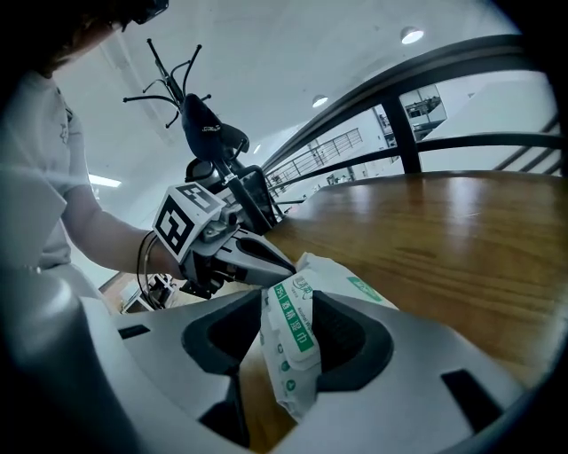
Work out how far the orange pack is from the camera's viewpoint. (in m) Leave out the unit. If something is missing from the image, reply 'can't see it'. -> can't see it
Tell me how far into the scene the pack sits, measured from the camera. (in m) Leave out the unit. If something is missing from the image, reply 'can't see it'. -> 0.09
